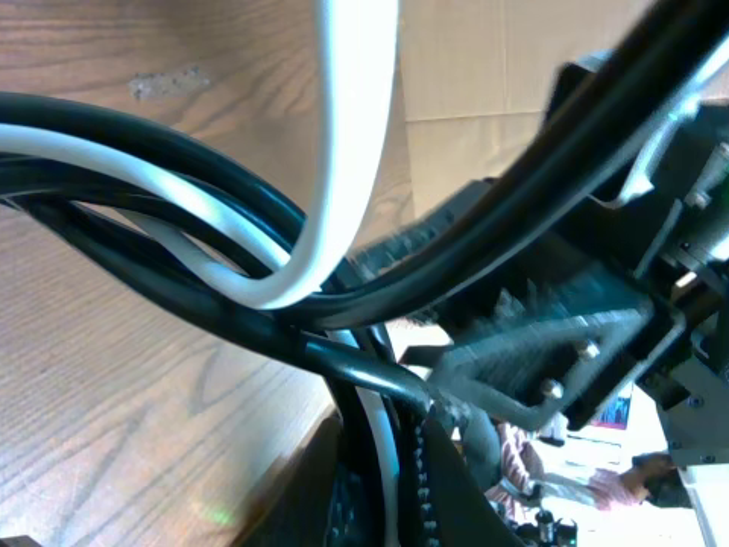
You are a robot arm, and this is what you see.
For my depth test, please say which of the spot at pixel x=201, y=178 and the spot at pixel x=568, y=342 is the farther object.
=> That would be the spot at pixel x=568, y=342.
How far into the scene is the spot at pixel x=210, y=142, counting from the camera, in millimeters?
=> Looks like 429 mm.
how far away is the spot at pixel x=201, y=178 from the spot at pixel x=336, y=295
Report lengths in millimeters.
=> Estimated: 25 mm.
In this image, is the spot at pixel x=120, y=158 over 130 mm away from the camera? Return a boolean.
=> False
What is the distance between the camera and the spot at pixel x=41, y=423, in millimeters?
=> The camera is 313 mm from the spot at pixel x=41, y=423.
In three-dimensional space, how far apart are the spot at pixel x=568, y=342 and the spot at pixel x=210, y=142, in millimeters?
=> About 364 mm.
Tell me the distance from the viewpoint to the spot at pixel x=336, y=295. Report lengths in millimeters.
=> Looks like 73 mm.
